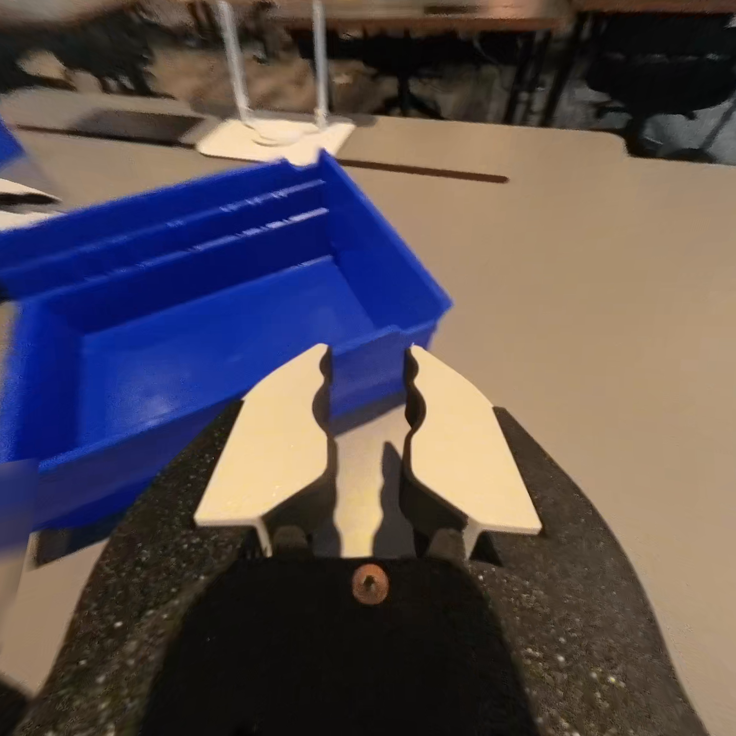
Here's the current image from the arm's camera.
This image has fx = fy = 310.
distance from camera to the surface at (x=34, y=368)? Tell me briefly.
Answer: About 0.23 m.
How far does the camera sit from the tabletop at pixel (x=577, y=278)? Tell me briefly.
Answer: I'd say 0.32 m.
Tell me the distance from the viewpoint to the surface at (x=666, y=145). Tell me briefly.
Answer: Looks like 1.85 m.
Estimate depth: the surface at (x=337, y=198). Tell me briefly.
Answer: About 0.28 m from the camera.
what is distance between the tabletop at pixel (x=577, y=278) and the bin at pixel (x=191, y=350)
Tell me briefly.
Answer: That's roughly 0.39 m.
